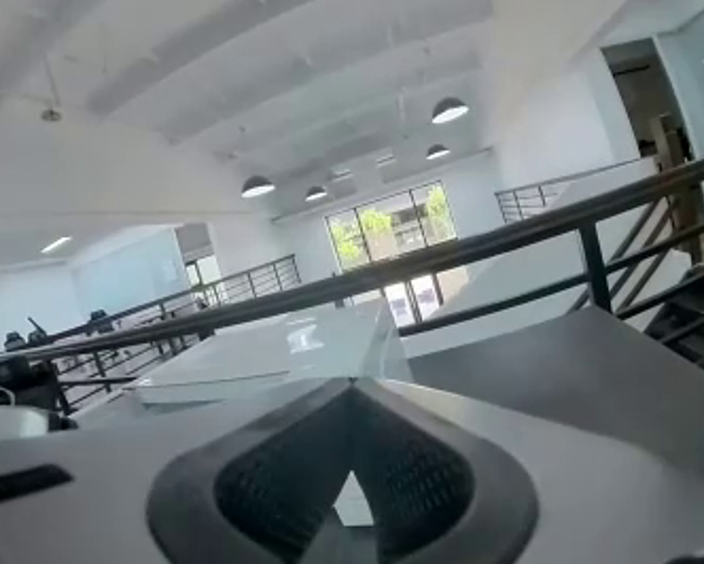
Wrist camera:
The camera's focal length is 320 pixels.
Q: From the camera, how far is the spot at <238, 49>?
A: Approx. 3.30 meters.
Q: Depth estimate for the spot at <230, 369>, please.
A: Approx. 0.48 meters.
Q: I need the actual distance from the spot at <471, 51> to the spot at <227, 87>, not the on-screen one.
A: Approx. 4.16 meters.
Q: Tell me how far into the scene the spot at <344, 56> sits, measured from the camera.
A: Approx. 4.03 meters.
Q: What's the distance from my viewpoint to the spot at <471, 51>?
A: Approx. 4.50 meters.
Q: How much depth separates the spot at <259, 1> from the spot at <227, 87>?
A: Approx. 1.40 meters.
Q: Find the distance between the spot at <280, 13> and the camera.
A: Approx. 2.76 meters.
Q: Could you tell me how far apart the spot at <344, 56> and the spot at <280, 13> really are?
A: Approx. 1.50 meters.
